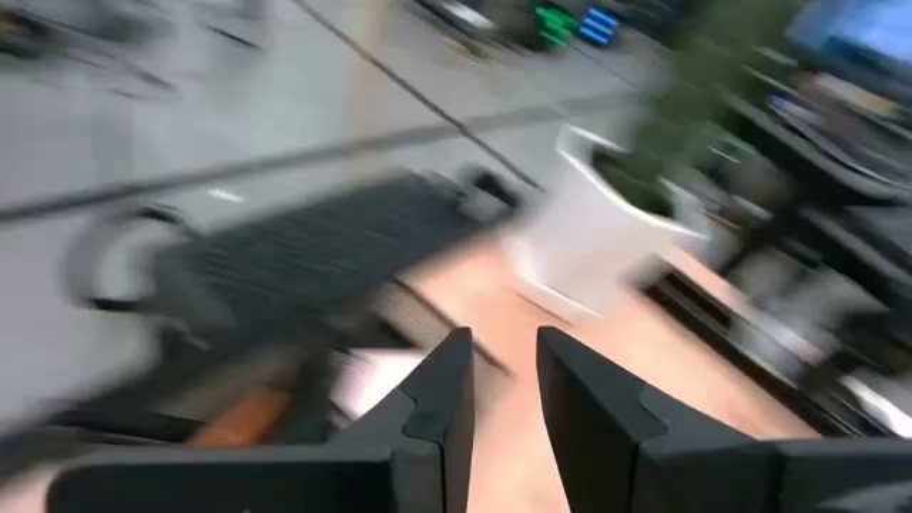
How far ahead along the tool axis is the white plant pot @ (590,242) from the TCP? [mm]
Depth-wise, along the approach, the white plant pot @ (590,242) lies in front of the fingers by 285 millimetres.
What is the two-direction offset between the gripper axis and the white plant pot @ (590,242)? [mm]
The in-plane displacement from the gripper axis to the white plant pot @ (590,242) amounts to 102 millimetres right and 66 millimetres down.
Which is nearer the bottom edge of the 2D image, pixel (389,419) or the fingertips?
Pixel (389,419) is closer to the bottom edge than the fingertips.
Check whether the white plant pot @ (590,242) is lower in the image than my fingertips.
No.
